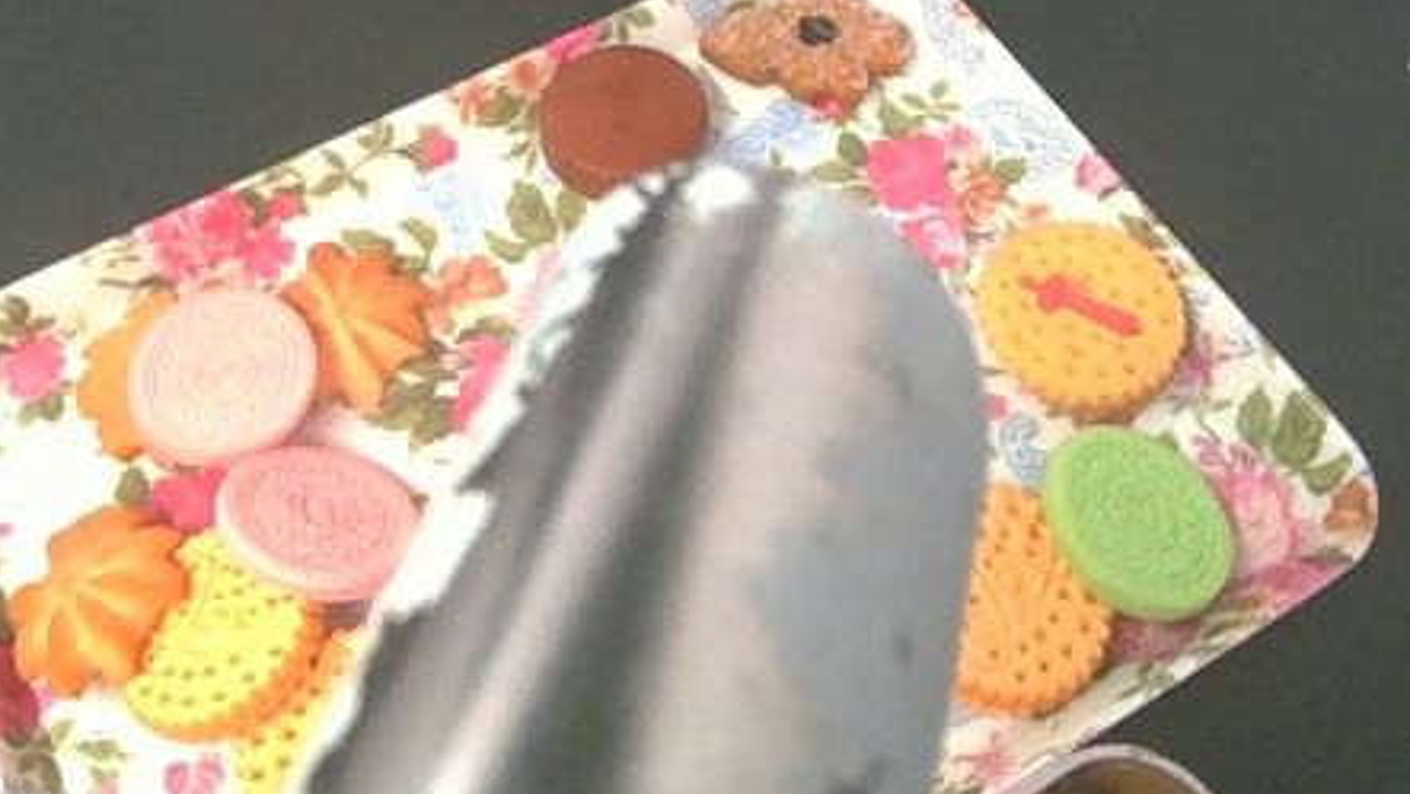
Q: To drag the orange cookie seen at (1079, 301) across to the flowered tray seen at (958, 151), does it go up or down in the image? Return JSON.
A: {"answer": "up"}
Q: Please say whether the orange cookie is too wide for gripper fingers that open to 10 cm. Return JSON.
A: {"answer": false}
Q: With the wrist camera held in place, toward which side should the flowered tray seen at (958, 151) be moved to centre it horizontally in the image? Return JSON.
A: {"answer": "left"}
